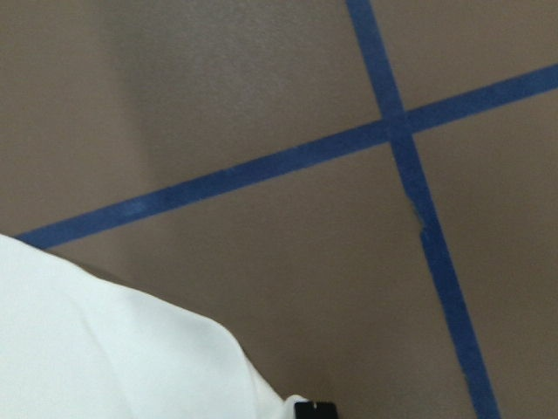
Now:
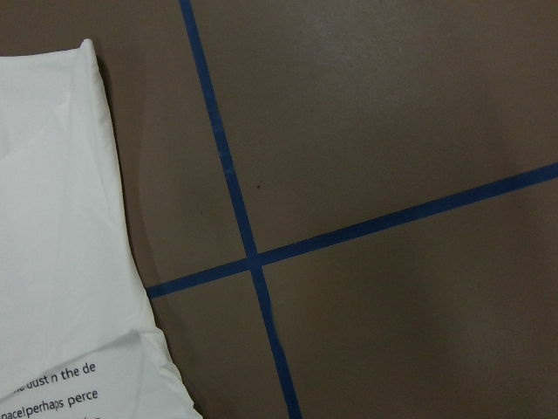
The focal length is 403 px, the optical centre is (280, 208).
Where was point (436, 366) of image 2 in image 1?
out of view
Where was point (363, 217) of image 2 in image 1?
out of view
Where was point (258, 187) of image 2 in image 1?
out of view
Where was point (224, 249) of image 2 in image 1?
out of view
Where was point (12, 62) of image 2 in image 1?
out of view
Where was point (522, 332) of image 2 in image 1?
out of view
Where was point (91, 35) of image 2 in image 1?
out of view
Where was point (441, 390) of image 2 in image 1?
out of view
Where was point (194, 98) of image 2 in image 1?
out of view
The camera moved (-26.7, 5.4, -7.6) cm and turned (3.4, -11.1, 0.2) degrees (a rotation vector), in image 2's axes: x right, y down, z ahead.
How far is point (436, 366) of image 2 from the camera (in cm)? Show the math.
Same point in image 1: out of view, so can't triangulate
Depth by eye ≈ 28.8 cm
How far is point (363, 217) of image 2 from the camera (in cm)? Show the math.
Same point in image 1: out of view, so can't triangulate
Depth by eye ≈ 30.7 cm
